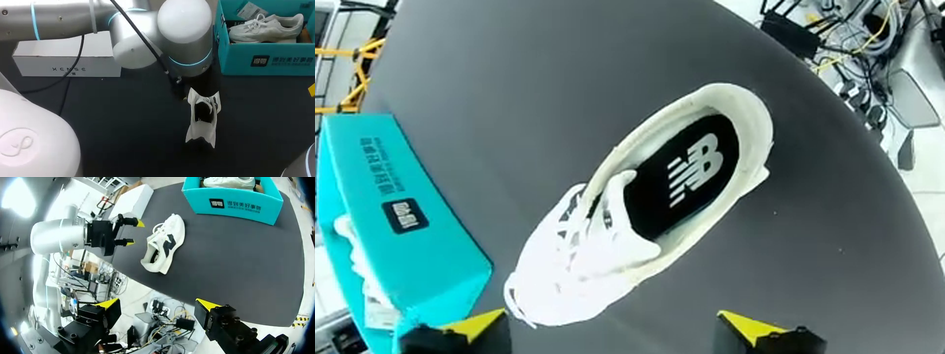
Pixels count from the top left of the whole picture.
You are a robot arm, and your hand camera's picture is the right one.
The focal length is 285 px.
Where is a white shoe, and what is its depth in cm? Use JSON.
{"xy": [575, 253], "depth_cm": 20.5}
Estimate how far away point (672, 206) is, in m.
0.214
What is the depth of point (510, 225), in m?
0.333
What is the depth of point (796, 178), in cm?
20.9
